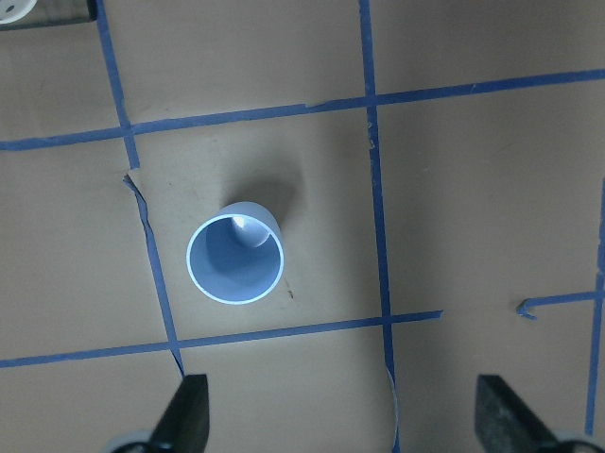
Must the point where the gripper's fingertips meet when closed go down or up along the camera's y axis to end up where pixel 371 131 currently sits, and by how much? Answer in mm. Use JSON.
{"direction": "up", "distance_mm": 153}

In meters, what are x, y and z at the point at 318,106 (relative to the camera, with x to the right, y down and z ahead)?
(0.011, -0.117, 0.428)

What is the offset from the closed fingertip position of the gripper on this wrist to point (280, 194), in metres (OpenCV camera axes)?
(-0.039, -0.091, 0.292)

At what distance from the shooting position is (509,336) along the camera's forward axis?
506mm

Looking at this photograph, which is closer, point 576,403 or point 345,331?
point 345,331

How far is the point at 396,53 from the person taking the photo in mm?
416

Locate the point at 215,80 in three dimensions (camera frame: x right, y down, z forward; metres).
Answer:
(-0.088, -0.139, 0.419)

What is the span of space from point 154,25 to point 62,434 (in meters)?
0.483

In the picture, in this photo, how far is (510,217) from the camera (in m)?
0.465

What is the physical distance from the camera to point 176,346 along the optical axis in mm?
499

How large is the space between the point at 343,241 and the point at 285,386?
0.192m

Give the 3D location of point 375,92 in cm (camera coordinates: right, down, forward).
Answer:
(6.7, -13.0, 42.6)

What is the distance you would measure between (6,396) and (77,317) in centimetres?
14.2

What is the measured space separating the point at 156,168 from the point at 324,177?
170 mm

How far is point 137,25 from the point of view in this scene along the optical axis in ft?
1.322

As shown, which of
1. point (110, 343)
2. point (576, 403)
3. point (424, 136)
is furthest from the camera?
point (576, 403)

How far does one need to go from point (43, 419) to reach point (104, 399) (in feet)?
0.263

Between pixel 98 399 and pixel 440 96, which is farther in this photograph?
pixel 98 399

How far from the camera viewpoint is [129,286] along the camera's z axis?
0.477m

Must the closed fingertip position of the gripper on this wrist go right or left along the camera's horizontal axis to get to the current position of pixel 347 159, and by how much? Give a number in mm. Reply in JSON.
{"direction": "right", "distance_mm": 29}

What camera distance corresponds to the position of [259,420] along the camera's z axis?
0.529m

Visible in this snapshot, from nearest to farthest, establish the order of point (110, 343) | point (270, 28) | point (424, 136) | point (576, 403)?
1. point (270, 28)
2. point (424, 136)
3. point (110, 343)
4. point (576, 403)

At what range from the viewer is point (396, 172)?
449mm

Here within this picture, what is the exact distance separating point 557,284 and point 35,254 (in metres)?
0.570

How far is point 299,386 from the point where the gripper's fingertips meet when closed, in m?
0.381

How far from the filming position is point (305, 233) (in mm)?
465
